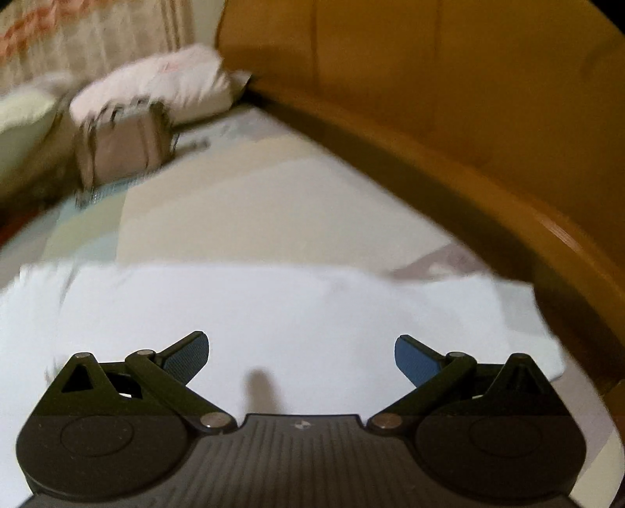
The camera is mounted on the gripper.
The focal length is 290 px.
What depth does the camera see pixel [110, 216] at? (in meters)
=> 0.356 meters.
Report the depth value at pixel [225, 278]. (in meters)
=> 0.229 meters.
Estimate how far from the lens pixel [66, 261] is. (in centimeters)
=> 28.9 centimeters.
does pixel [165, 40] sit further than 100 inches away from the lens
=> No.
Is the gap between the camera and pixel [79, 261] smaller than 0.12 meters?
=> No.
